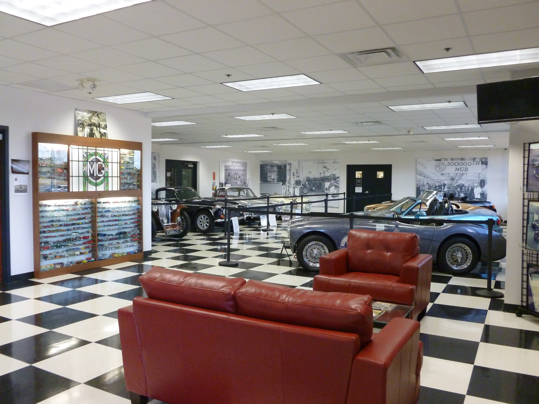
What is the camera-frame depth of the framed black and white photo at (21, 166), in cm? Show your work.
Edges: (10, 166), (29, 166)
Actual size across the line of sight: about 27.8 cm
Apparent size = 29 - 10 = 19 px
Focal length: about 440 px
Distance = focal length * actual size / apparent size = 440 * 27.8 / 19 = 643.8 cm
